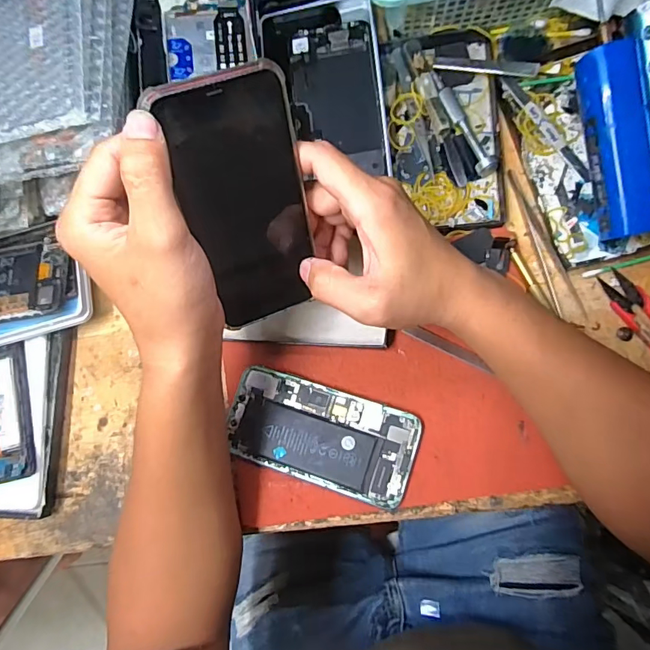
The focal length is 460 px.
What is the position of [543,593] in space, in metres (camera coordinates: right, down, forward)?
(0.219, 0.270, 0.450)

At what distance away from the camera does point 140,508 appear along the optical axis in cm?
29.1

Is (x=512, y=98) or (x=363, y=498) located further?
(x=512, y=98)

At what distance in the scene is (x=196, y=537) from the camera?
0.982 ft

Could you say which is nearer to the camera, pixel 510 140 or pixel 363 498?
pixel 363 498

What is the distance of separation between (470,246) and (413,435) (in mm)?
156

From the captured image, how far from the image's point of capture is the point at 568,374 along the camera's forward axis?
0.916 feet

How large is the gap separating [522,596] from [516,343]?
0.316 meters

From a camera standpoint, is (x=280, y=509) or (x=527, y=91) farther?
(x=527, y=91)

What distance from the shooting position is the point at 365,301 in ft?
0.862

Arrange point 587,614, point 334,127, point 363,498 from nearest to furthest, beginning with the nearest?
point 363,498
point 334,127
point 587,614

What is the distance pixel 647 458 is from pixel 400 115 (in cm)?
31.7

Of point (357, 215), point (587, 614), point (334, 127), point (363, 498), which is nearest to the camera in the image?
point (357, 215)

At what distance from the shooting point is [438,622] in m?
0.452

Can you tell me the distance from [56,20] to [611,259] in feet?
1.417

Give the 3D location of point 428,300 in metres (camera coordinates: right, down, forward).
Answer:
(0.062, -0.013, 0.277)

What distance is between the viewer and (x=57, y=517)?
0.379m

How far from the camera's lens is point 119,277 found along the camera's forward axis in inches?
9.24

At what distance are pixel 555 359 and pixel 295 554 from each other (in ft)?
1.290

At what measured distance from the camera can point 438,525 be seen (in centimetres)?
52.0

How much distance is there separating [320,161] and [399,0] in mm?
185

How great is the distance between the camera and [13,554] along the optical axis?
1.239 feet

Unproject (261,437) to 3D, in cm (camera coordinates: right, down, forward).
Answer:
(-5.1, 9.1, 36.3)
